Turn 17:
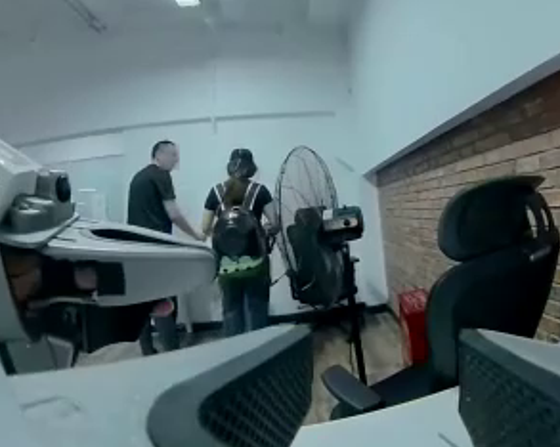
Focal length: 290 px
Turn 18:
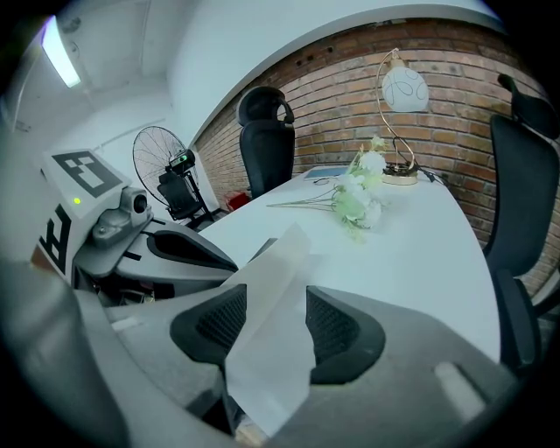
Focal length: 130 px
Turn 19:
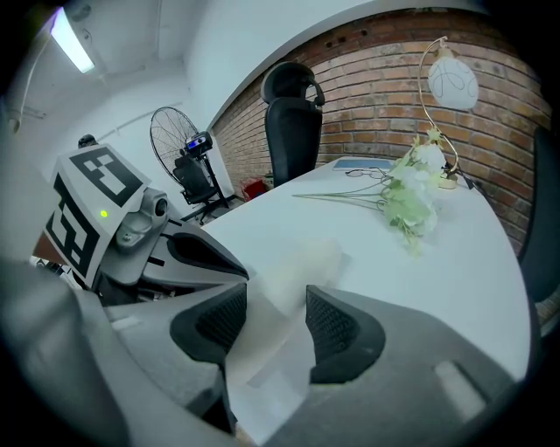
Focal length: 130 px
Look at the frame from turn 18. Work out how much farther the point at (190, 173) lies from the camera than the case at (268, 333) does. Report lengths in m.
Roughly 0.9 m.
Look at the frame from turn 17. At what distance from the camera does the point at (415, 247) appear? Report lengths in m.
It's about 1.9 m away.
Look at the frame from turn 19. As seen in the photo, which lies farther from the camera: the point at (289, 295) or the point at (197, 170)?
The point at (197, 170) is deeper.
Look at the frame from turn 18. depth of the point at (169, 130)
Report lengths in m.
1.8 m, roughly.
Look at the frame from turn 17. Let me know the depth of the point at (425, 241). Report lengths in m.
That's 1.7 m.
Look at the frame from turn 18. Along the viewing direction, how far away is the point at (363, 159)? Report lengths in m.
Roughly 0.2 m.
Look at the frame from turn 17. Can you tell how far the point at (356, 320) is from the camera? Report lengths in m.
The depth is 1.4 m.
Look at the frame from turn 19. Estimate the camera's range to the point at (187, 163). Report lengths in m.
Estimated at 2.0 m.
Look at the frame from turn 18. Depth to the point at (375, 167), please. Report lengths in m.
0.2 m.
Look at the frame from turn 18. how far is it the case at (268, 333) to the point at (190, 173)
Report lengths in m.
roughly 1.3 m
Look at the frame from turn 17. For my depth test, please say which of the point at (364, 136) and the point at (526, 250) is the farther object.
My answer is the point at (364, 136).
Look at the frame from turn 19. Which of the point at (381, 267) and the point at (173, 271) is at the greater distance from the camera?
The point at (381, 267), it's more distant.
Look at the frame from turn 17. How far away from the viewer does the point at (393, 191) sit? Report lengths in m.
2.2 m, roughly.
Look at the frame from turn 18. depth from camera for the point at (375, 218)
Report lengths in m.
Its depth is about 0.2 m.
